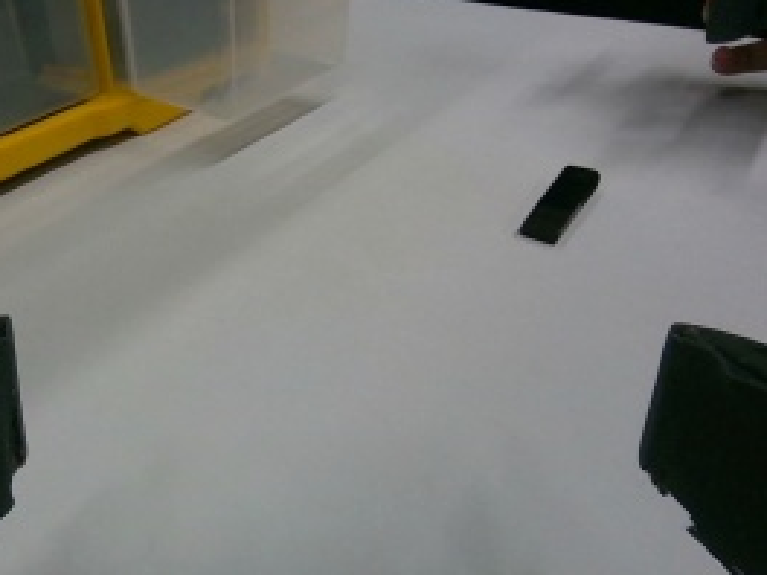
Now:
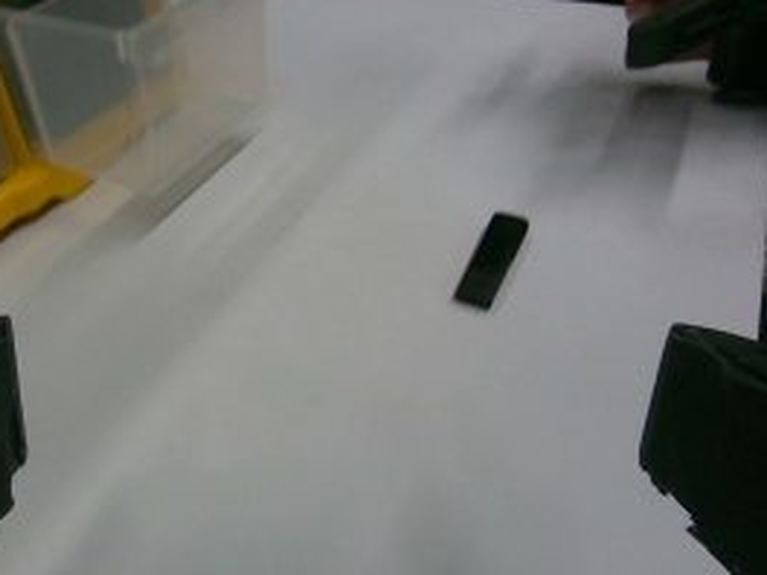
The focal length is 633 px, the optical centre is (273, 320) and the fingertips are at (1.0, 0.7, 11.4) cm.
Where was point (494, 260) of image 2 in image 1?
[563, 202]
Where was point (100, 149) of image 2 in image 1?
[183, 89]
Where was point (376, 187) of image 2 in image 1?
[444, 144]
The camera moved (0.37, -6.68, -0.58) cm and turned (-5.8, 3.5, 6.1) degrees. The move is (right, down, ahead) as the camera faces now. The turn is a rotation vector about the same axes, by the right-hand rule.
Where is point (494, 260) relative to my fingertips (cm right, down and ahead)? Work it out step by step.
Match in image 1: (563, 202)
Lens distortion: small
Without the rotation = (563, 202) rotated by (5.8, -3.5, -6.1) degrees = (507, 110)
Parallax in y = 110 - 260 = -150 px
Pixels from centre = 110 - 320 = -210 px
Depth = (focal length · move down - pixels from centre · move ahead) / parallax = (633 · (-6.68) - (-210) · (-0.58)) / (-150) = (-4228.44 - 121.8) / (-150) = -4350.24 / (-150) = 29.0 cm
Right of the camera = (x - centre x) · depth / focal length = (494 - 273) · 29.0 / 633 = 10.1 cm
Down from the camera = (y - centre y) · depth / focal length = (260 - 320) · 29.0 / 633 = -2.7 cm
Offset = (right, down, depth) - fingertips = (10.1, -2.7, 29.0) - (1.0, 0.7, 11.4) = (9.1, -3.4, 17.6) cm
Is that point where the fingertips would close? no
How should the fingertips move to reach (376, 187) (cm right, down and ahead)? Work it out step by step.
Match in image 1: (444, 144)
Lens distortion: small
Without the rotation = (444, 144) rotated by (5.8, -3.5, -6.1) degrees = (385, 60)
Parallax in y = 60 - 187 = -127 px
Pixels from centre = 60 - 320 = -260 px
Depth = (focal length · move down - pixels from centre · move ahead) / parallax = (633 · (-6.68) - (-260) · (-0.58)) / (-127) = (-4228.44 - 150.8) / (-127) = -4379.24 / (-127) = 34.5 cm
Right of the camera = (x - centre x) · depth / focal length = (376 - 273) · 34.5 / 633 = 5.6 cm
Down from the camera = (y - centre y) · depth / focal length = (187 - 320) · 34.5 / 633 = -7.2 cm
Offset = (right, down, depth) - fingertips = (5.6, -7.2, 34.5) - (1.0, 0.7, 11.4) = (4.6, -7.9, 23.1) cm
Is that point where the fingertips would close? no
